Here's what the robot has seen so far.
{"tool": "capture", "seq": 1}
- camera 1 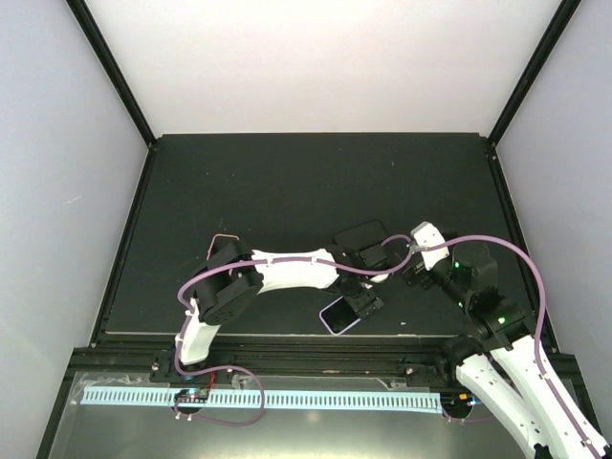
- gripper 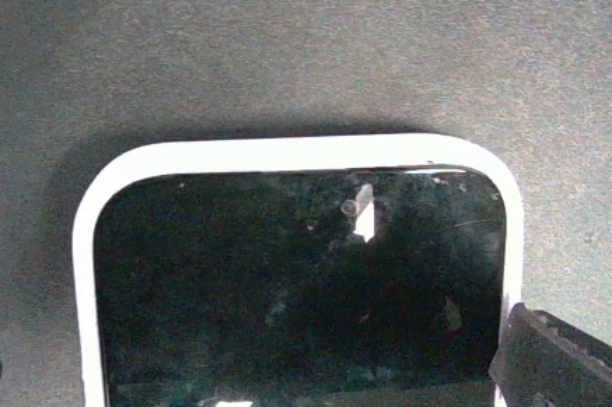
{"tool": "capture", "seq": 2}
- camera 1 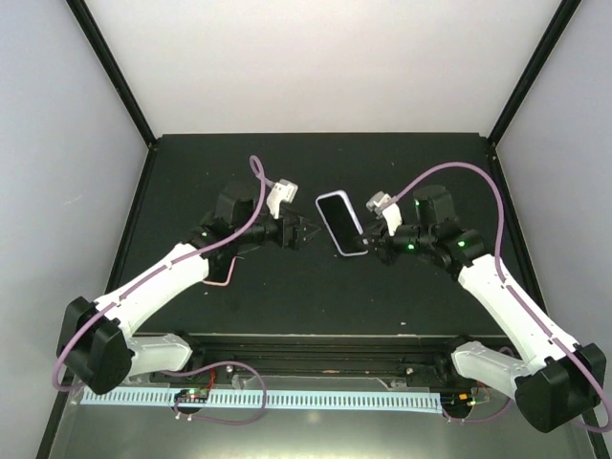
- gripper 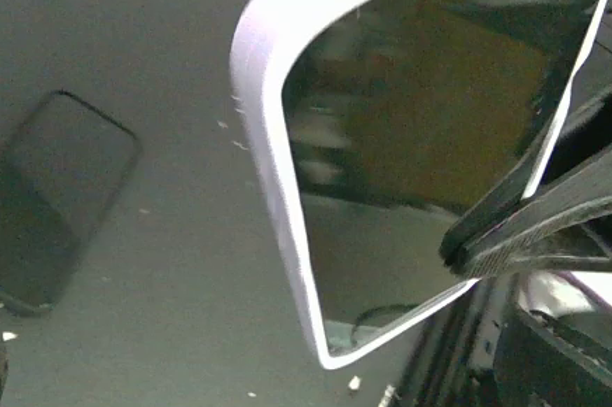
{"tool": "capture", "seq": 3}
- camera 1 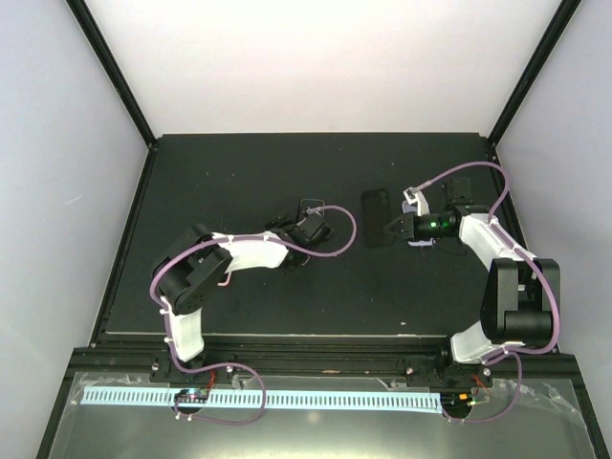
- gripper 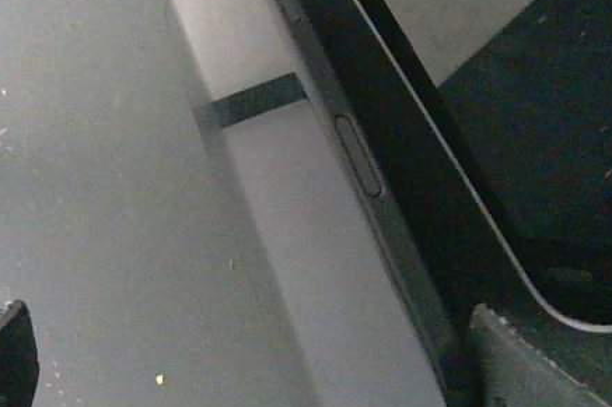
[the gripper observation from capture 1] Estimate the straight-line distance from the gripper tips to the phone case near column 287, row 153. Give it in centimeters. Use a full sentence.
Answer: From the end effector fingertips to the phone case near column 287, row 153 it is 3.3 centimetres.
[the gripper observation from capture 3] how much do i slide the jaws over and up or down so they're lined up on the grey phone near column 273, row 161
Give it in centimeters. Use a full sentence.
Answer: In the plane at right angles to the fingers, the tool must move to align with the grey phone near column 273, row 161 by 0.5 centimetres to the right and 1.3 centimetres up.
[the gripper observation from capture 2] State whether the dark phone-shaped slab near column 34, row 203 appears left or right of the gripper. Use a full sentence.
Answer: The dark phone-shaped slab near column 34, row 203 lies to the gripper's left.
